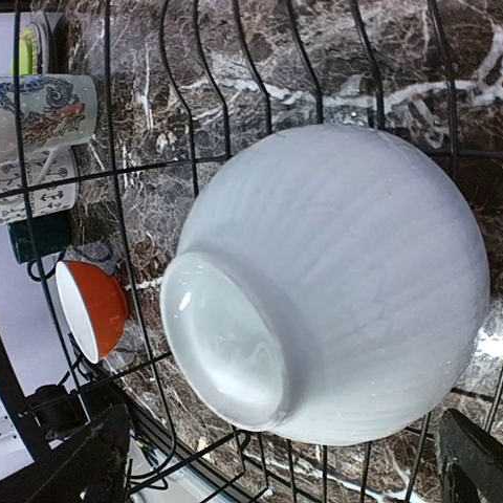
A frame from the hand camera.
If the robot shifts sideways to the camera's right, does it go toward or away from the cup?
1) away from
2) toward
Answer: 1)
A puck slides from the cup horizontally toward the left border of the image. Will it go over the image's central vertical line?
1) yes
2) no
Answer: 2)
